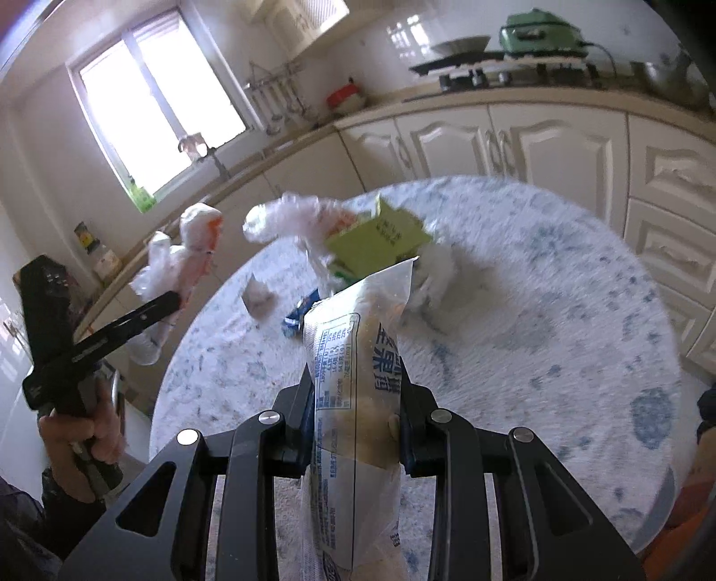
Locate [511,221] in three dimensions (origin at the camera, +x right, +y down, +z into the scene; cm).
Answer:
(16.8, -7.5, 24.7)

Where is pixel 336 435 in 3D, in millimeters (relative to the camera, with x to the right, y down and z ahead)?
(-4, 42, 73)

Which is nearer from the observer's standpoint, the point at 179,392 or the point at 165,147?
the point at 179,392

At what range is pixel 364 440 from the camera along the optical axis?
0.072 m

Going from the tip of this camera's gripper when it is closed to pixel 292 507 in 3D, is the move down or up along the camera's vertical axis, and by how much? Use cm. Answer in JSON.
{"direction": "down", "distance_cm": 10.3}

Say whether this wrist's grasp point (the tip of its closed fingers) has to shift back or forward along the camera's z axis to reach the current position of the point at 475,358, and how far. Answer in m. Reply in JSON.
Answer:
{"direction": "forward", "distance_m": 0.037}

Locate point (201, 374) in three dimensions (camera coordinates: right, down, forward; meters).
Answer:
(-0.176, 0.096, 0.280)

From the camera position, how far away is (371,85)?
4.769 feet

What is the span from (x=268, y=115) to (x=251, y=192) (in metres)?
0.826

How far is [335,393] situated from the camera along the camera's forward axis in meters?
0.080

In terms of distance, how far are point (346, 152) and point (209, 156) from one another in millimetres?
812

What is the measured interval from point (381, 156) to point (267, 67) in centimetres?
115.5

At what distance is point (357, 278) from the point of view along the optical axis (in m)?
0.228

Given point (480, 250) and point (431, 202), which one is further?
point (431, 202)

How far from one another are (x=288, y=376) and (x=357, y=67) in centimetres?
196.7

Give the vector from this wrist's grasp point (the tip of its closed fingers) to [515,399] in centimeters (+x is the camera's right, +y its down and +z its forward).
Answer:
(9.6, 2.6, 0.4)

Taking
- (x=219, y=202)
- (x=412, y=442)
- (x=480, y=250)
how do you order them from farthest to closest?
(x=219, y=202) → (x=480, y=250) → (x=412, y=442)

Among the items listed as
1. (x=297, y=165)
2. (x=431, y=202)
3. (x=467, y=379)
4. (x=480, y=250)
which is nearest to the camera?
(x=467, y=379)

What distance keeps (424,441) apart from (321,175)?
4.372 ft

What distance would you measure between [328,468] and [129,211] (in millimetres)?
1841

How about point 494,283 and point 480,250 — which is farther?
point 480,250

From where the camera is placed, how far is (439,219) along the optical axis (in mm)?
304

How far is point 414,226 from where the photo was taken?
224mm

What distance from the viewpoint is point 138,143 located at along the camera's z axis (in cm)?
116.0

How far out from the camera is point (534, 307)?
0.170 meters

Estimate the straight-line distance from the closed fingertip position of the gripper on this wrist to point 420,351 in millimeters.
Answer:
79

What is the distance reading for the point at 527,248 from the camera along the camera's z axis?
0.694 ft
